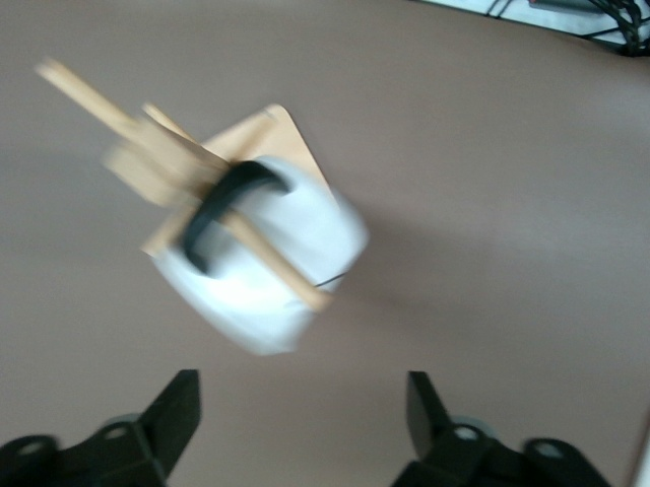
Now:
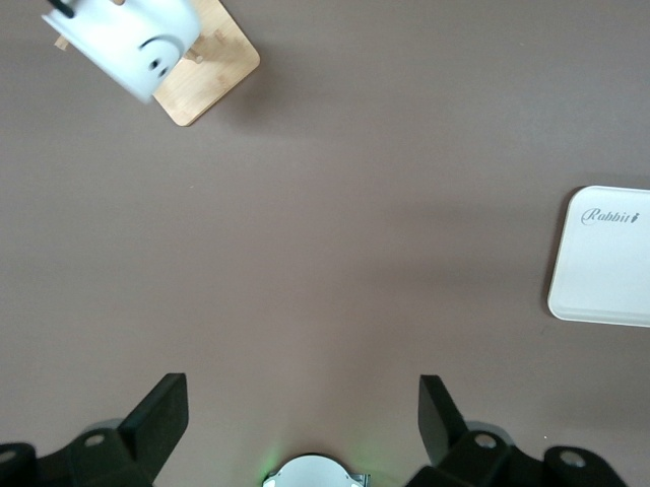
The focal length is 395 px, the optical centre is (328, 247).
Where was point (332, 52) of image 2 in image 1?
[425, 221]
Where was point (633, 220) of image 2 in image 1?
out of view
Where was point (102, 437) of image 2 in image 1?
on the gripper
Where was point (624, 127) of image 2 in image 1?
out of view
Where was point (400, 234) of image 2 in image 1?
hidden
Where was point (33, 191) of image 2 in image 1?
[27, 326]
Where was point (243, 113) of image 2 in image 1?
hidden
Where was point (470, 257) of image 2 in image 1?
hidden
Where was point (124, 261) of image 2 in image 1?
hidden
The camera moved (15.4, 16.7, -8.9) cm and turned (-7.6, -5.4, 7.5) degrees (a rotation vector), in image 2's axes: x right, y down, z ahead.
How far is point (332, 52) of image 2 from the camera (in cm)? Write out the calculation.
Same point in image 1: (425, 221)
Lens distortion: small
Corrected for the turn = (425, 221) rotated by (7.6, 5.4, -7.5) degrees = (460, 151)
Disparity in x = 460 - 332 = 128 px
Pixels from centre = 460 - 328 = 132 px
Depth = (focal length × move right - pixels from centre × move ahead) / disparity = (395 × 15.4 - 132 × (-8.9)) / 128 = (6083 - (-1174.8)) / 128 = 7257.8 / 128 = 56.7 cm
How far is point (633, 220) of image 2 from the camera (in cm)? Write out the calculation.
Same point in image 1: out of view, so can't triangulate
Depth ≈ 60.8 cm
